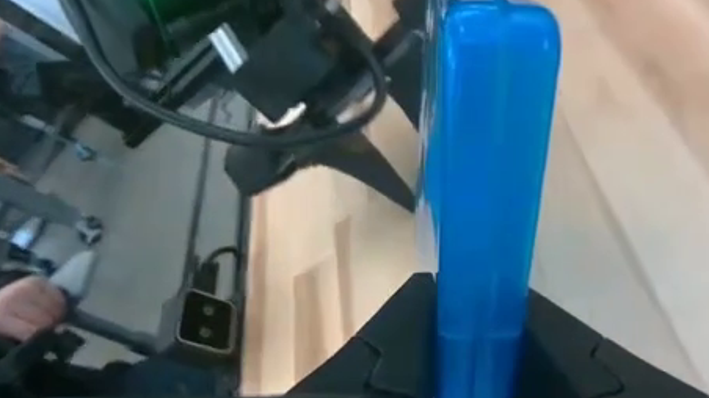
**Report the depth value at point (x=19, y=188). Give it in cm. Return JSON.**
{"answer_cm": 307.3}

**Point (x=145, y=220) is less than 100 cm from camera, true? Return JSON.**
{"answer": false}

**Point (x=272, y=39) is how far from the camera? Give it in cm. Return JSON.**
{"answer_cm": 26.5}

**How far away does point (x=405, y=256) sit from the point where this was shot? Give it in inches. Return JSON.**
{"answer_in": 12.2}

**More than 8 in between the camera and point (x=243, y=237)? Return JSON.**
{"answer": true}

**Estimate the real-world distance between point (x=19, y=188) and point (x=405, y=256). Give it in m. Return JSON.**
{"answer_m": 3.345}

